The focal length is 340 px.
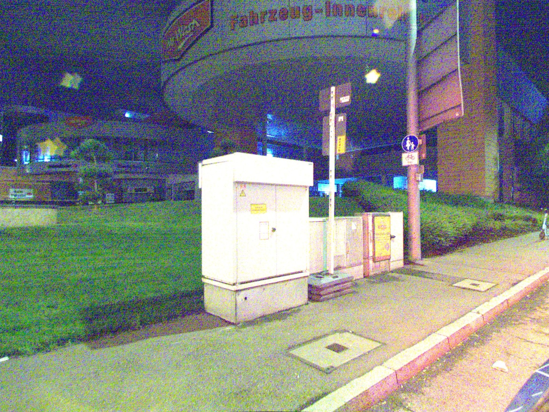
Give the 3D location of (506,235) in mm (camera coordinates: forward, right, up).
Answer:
(14113, 9573, -1165)

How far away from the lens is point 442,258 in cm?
838

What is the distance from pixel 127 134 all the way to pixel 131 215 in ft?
139

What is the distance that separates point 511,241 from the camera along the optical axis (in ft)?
40.0

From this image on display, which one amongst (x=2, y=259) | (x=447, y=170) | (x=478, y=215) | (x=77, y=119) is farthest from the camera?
(x=77, y=119)

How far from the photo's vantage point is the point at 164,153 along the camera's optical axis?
2412 inches

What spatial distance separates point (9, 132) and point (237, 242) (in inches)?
2545

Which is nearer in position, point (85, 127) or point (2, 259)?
point (2, 259)

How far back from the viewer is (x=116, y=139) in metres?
54.4

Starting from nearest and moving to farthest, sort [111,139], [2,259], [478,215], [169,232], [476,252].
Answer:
1. [2,259]
2. [169,232]
3. [476,252]
4. [478,215]
5. [111,139]

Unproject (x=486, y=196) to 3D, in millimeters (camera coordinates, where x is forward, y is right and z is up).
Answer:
(24088, 14954, 656)

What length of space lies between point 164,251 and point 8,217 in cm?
316

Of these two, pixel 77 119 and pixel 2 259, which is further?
pixel 77 119

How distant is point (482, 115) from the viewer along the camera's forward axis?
23972 millimetres

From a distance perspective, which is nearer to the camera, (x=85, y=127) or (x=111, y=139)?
(x=85, y=127)

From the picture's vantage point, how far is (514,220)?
689 inches

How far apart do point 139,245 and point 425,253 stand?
6.93 meters

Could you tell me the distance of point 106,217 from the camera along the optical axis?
9772 millimetres

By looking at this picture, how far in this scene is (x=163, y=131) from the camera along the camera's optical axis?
50.2 metres

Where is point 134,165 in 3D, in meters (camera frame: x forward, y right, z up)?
(48.40, -19.95, 5.55)

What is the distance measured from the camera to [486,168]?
23836 mm

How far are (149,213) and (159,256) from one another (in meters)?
5.14

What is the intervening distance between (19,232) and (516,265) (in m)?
9.93
